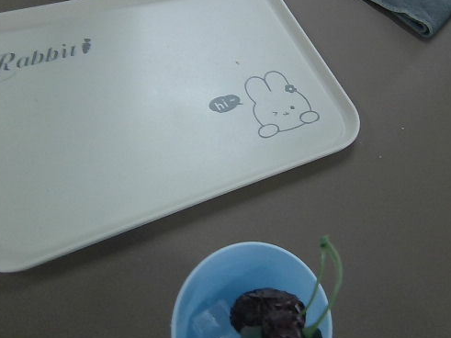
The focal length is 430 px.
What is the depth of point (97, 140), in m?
0.33
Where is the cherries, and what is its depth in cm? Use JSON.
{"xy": [269, 311], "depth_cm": 20.3}
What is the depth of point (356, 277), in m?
0.31
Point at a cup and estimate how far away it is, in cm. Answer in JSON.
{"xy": [203, 292], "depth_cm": 23.2}
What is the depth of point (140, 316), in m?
0.27
